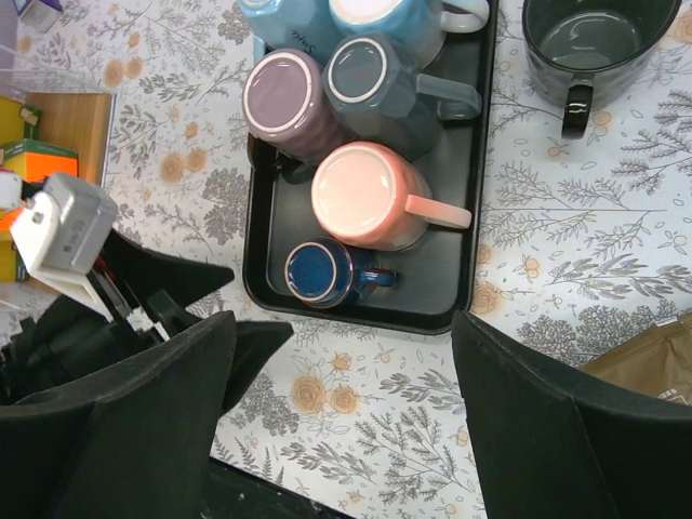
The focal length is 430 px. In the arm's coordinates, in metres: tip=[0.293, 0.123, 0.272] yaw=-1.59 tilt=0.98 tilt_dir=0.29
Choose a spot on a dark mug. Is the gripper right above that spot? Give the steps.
Dark mug: at (585, 39)
Going straight down, the gripper lands at: (463, 297)
Gap right in the image ≈ 0.100 m
Gap up in the image ≈ 0.210 m
Image right, in the arm's axes = (cos(yaw), sin(yaw)) = (cos(-1.59), sin(-1.59)) = (-0.019, -1.000)
Image up, in the arm's axes = (-sin(yaw), cos(yaw)) = (1.000, -0.019)
Move = gap right × image right + gap up × image up = 0.100 × (-0.019, -1.000) + 0.210 × (1.000, -0.019) = (0.208, -0.104) m
New position = tip + move = (0.293, 0.123) + (0.208, -0.104) = (0.501, 0.019) m
Length of the move = √(0.208² + (-0.104)²) = 0.233 m
Lined up (within 0.02 m)? 0.233 ≥ 0.02, so no
